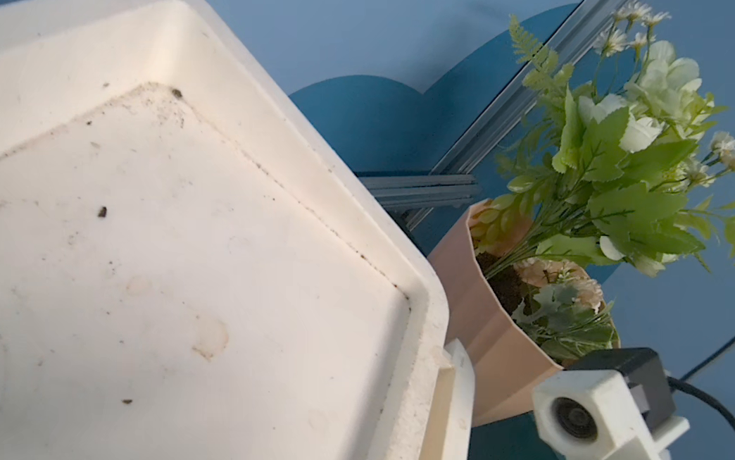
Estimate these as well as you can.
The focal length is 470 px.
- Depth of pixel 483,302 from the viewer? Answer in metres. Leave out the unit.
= 0.437
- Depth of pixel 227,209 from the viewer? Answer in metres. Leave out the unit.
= 0.191
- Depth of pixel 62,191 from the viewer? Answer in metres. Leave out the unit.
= 0.145
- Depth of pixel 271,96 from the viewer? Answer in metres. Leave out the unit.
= 0.213
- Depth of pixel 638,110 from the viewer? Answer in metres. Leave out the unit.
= 0.445
